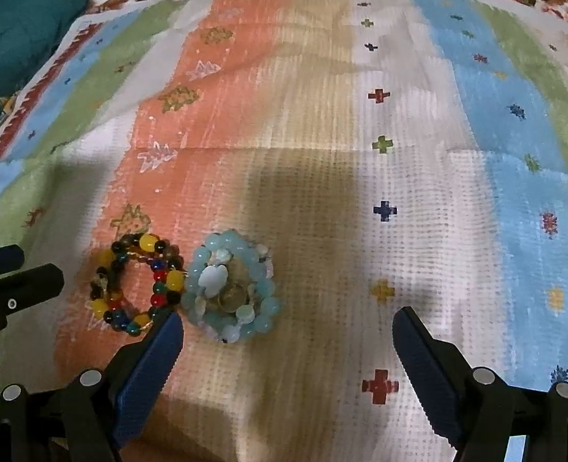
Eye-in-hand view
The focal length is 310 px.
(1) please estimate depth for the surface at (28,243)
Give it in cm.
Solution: approx. 23.6 cm
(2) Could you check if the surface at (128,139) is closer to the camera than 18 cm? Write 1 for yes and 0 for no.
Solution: 0
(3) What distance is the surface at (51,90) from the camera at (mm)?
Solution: approx. 382 mm
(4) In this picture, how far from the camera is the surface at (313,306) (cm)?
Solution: approx. 18.4 cm
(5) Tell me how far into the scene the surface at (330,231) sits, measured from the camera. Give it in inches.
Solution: approx. 8.1 in
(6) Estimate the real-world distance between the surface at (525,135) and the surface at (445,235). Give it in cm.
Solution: approx. 14.6 cm
